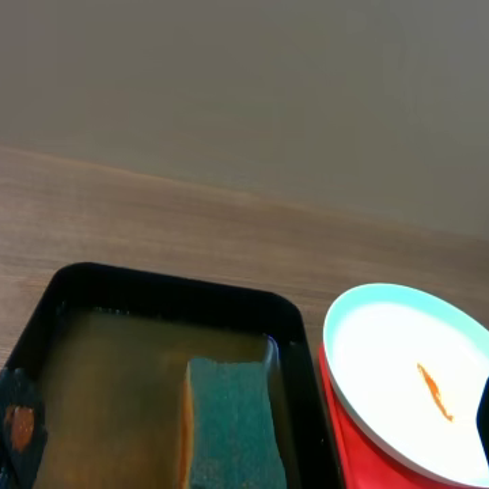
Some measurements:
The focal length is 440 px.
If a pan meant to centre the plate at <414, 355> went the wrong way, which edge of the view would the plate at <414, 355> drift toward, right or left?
Right.
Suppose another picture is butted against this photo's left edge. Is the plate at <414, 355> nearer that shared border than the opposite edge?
No.
